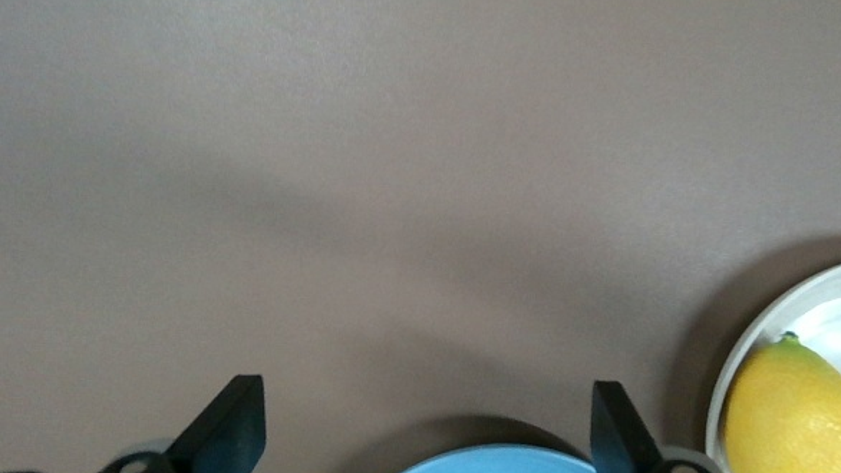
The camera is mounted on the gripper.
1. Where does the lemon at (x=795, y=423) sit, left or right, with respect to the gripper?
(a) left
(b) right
b
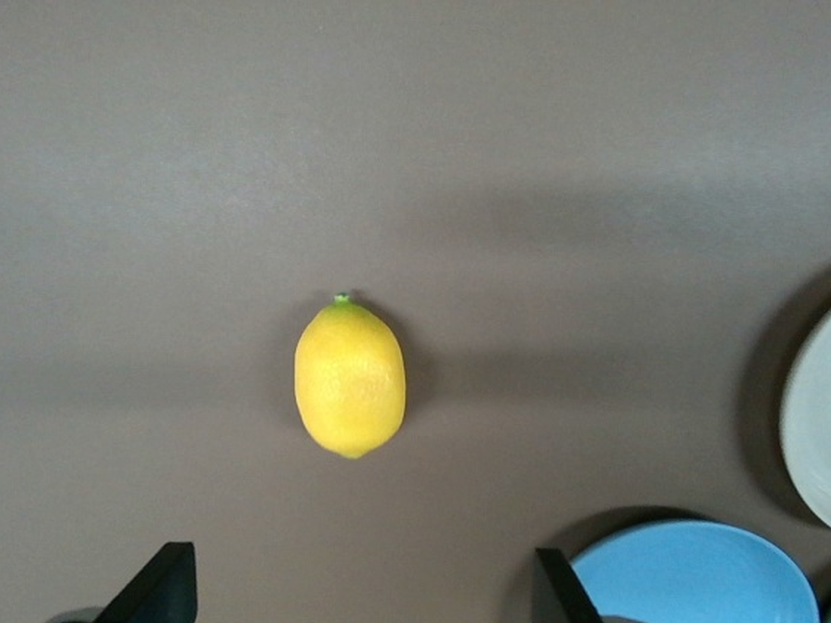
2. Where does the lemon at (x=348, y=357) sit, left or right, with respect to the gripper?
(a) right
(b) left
b
